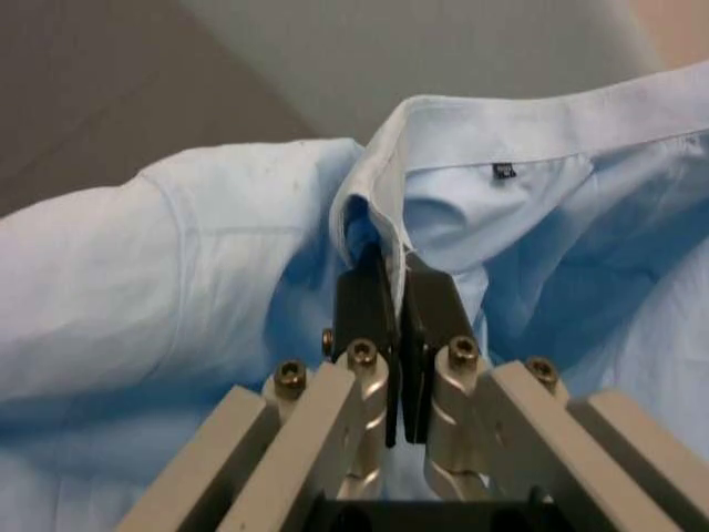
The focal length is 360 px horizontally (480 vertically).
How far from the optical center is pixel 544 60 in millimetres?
510

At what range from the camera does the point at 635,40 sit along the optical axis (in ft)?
1.650

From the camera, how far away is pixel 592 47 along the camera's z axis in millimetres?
505

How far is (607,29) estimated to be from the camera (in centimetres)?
49.5

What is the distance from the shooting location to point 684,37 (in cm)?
50.8

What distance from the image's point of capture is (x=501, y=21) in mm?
493

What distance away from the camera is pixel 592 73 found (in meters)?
0.518

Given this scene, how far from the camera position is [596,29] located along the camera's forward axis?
495 millimetres
